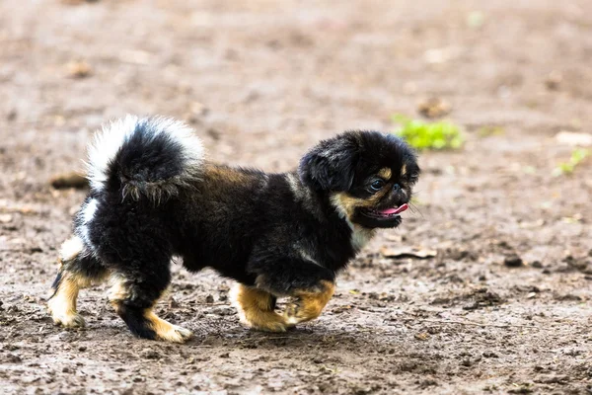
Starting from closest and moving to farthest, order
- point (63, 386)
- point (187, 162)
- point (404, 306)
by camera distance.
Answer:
point (63, 386) → point (187, 162) → point (404, 306)

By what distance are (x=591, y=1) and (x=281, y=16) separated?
6.58 metres

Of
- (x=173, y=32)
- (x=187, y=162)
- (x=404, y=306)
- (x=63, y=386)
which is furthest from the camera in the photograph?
(x=173, y=32)

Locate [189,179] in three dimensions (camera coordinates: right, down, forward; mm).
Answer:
(-688, -118, 5898)

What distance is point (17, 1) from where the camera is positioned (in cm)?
1644

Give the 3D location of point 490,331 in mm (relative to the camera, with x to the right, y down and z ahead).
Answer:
(1369, 939, 6391)

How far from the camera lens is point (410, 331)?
633cm

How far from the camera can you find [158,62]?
1447 centimetres

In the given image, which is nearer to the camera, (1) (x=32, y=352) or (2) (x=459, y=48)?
(1) (x=32, y=352)

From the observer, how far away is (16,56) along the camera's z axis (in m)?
13.9

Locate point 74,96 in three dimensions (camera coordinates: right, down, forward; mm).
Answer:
(-3059, -1396, 12562)

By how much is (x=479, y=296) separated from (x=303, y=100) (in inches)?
280

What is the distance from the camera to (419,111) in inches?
532

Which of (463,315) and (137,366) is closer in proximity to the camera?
(137,366)

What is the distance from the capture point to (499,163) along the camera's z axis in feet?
38.0

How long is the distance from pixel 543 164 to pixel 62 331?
7302 mm

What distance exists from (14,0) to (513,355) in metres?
13.3

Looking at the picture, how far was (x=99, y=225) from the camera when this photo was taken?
579cm

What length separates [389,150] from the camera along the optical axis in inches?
236

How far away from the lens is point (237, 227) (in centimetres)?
588

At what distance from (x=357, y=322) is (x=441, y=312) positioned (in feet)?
2.42

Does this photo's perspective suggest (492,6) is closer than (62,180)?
No

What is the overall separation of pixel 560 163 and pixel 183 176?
6.85 metres
